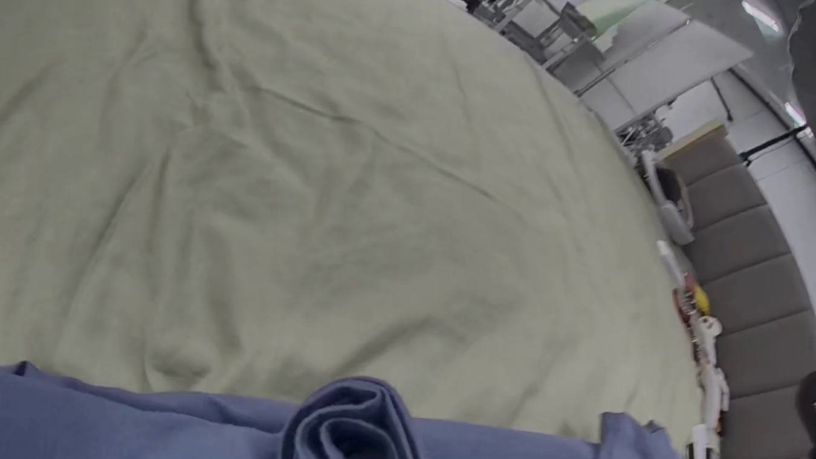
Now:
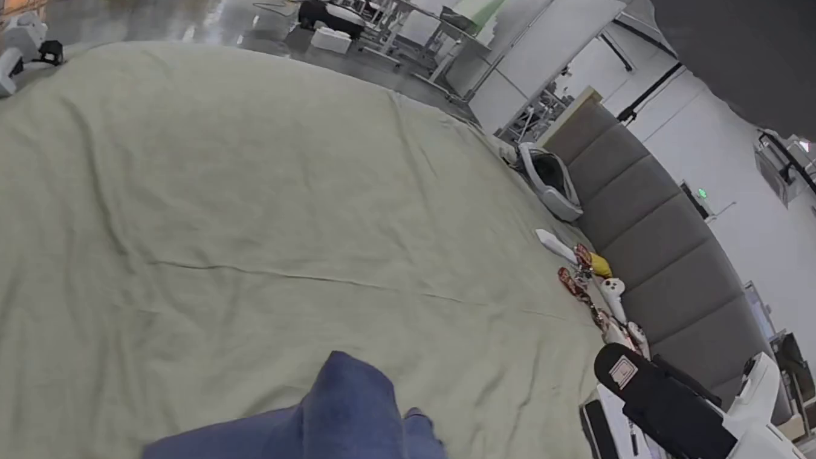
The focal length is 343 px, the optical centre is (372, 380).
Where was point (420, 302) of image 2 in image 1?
[579, 269]
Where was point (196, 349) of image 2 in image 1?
[297, 213]
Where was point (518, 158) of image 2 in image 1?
[639, 163]
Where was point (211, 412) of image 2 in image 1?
[303, 325]
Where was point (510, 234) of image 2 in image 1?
[639, 234]
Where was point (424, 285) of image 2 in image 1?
[581, 250]
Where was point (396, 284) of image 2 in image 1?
[557, 236]
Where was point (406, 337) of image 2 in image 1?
[568, 305]
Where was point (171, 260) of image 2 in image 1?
[281, 93]
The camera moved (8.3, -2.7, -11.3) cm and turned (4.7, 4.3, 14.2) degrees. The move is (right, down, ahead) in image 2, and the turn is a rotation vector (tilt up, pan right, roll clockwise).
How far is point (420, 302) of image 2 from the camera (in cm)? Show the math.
Match in image 1: (579, 269)
Lens distortion: too large to triangulate
Depth ≈ 40.2 cm
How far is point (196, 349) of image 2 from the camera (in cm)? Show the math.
Match in image 1: (297, 213)
Lens distortion: too large to triangulate
Depth ≈ 25.6 cm
